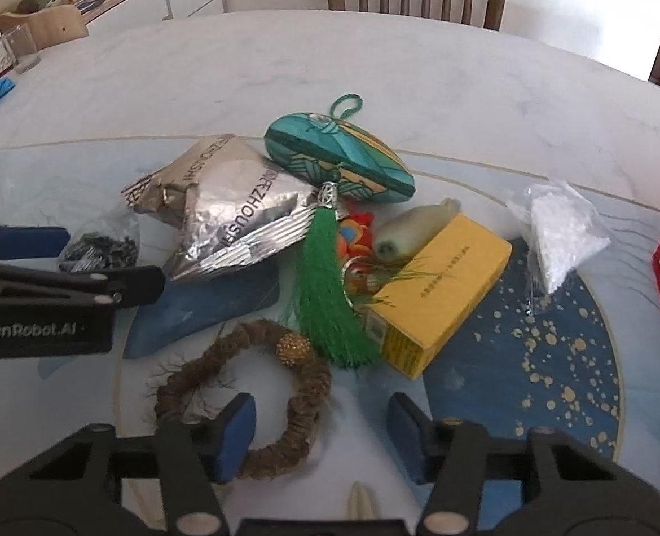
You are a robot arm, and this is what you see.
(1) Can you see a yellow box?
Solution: Yep.
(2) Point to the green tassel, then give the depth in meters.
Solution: (339, 158), 0.21 meters
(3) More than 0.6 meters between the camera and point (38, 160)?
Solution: Nope.
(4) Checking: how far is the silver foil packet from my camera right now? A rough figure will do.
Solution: 0.19 meters.
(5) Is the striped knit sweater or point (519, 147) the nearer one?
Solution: Not found.
